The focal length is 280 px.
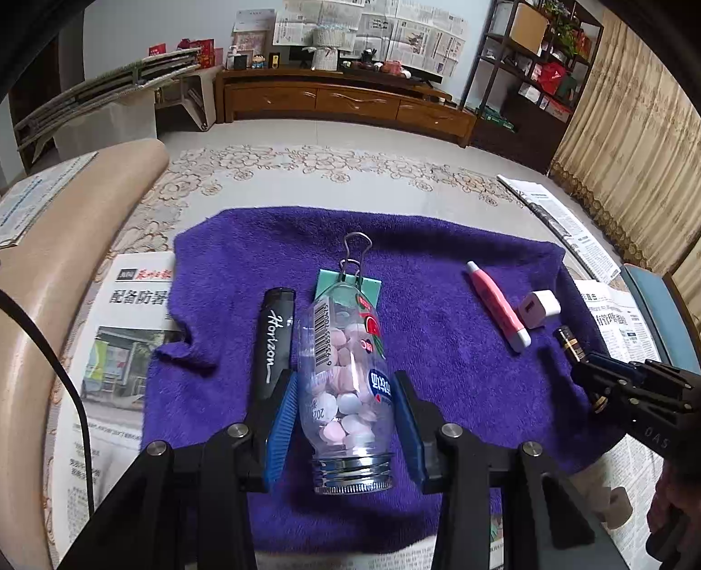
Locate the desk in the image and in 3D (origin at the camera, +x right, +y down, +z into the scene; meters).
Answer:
(303, 173), at (-0.055, -0.134, 0.312)

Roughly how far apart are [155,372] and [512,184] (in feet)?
1.825

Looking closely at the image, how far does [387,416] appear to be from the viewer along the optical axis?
9.0 centimetres

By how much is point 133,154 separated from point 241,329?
0.291m

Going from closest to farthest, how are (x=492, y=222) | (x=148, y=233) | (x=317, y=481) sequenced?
(x=317, y=481) < (x=148, y=233) < (x=492, y=222)

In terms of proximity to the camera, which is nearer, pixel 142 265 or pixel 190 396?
pixel 190 396

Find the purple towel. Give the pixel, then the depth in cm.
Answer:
(439, 318), 19.4 cm

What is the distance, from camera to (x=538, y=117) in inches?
66.48

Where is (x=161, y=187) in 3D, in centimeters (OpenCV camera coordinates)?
(-22.6, -12.3, 26.6)

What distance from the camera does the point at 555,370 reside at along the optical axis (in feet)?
0.593

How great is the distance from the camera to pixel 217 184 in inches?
10.92

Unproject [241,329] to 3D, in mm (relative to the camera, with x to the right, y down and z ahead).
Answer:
(-68, 27, 163)

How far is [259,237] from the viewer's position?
0.641 ft

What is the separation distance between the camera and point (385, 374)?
0.100 m

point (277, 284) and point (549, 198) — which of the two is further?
point (549, 198)

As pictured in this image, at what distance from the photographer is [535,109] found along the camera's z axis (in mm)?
1632

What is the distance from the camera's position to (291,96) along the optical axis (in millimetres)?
1480

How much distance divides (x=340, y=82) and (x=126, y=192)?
1771 millimetres

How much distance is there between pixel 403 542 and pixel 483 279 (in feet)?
0.645
